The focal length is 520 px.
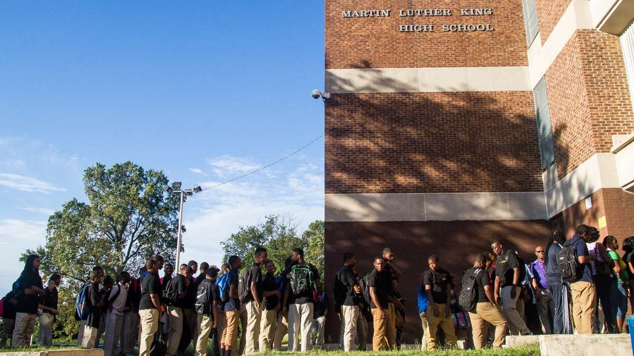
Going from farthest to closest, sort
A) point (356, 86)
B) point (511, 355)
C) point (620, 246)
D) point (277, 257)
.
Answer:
point (277, 257) > point (356, 86) > point (620, 246) > point (511, 355)

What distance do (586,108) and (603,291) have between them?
486 cm

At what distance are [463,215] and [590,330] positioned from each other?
624 centimetres

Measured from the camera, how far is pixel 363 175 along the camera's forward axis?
552 inches

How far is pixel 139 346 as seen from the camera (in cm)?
915

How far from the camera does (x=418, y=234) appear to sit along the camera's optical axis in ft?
44.5

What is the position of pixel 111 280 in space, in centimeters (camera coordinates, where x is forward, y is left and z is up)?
(1116, 440, -219)

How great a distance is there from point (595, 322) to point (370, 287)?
11.4 feet

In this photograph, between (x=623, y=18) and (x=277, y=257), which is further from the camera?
(x=277, y=257)

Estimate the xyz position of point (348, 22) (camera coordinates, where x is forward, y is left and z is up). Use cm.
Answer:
(1529, -92, 455)

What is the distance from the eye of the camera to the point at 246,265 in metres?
47.9

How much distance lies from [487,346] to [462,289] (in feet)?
3.18

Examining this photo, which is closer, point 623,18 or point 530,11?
point 623,18

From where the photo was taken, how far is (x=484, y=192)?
13.8 m

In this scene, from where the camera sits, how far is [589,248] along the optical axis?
347 inches

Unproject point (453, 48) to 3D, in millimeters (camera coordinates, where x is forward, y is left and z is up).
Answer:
(14930, -3889, 3700)

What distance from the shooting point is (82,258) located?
1480 inches

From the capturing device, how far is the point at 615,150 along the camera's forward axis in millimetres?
10984

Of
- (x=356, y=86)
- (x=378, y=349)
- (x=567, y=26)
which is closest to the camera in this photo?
(x=378, y=349)

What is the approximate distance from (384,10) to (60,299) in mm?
32105

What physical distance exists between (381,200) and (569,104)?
5.10 meters

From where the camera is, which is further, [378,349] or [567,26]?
[567,26]

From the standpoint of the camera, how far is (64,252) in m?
37.4
